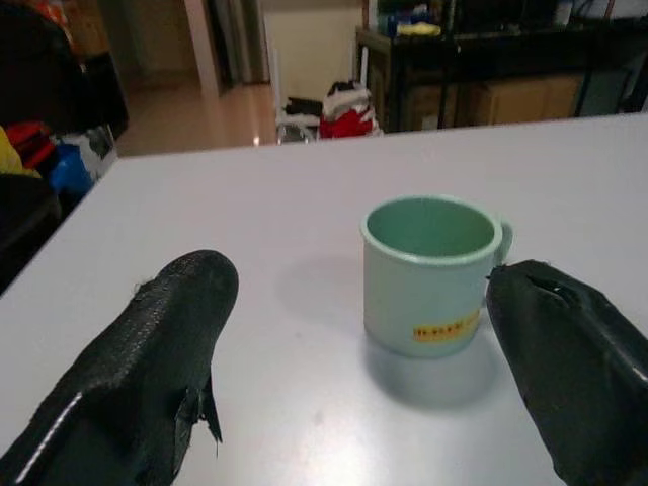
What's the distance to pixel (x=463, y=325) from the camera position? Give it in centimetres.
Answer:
26
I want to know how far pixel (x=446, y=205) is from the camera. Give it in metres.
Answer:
0.29
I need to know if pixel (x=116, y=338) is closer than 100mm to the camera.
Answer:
yes
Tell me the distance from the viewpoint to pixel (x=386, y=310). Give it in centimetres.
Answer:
27
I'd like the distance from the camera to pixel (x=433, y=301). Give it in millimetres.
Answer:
246
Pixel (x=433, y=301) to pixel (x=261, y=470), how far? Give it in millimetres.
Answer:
133
